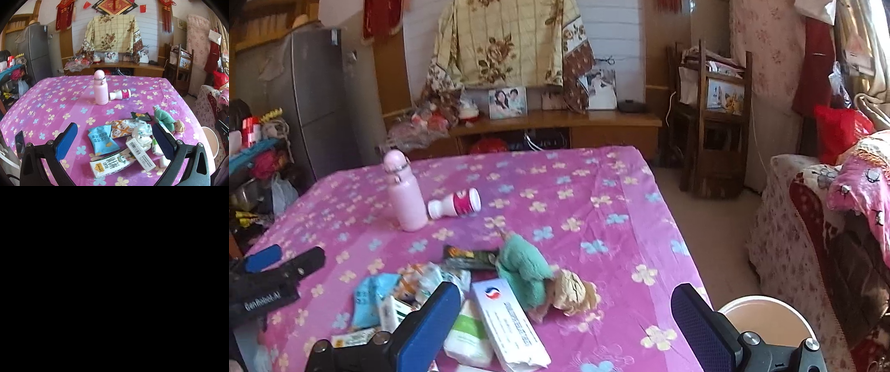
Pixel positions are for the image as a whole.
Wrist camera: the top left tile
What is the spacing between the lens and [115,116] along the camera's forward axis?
1.210 ft

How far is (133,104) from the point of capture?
43.8 cm

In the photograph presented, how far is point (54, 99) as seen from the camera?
18.89 inches

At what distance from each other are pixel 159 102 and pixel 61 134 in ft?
1.576

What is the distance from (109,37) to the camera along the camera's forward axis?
4.172ft

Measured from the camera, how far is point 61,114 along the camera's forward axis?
376 mm

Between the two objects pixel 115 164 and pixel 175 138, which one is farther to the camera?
pixel 175 138

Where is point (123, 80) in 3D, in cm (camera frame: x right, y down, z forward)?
(7.7, -14.5, 69.7)

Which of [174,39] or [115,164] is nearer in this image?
[115,164]

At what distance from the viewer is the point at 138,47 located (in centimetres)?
125.8

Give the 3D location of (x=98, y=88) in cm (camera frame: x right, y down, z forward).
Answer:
(-6.8, -4.4, 38.6)

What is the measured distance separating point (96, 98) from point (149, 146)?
1.022ft

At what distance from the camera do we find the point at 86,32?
1.151 meters

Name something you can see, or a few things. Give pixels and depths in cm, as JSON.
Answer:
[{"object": "long white box", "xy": [140, 153], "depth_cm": 17.9}, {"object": "orange-and-white wrapper", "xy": [121, 127], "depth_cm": 28.9}, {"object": "small white bottle", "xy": [121, 94], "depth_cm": 44.9}, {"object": "crumpled brown paper ball", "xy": [180, 126], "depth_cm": 25.0}, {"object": "blue snack packet", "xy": [102, 139], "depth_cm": 25.8}, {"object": "pink flask", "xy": [100, 88], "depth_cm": 38.7}]

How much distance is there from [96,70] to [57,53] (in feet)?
3.639

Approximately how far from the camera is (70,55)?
5.075 feet

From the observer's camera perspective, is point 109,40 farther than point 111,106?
Yes

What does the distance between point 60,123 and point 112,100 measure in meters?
0.289
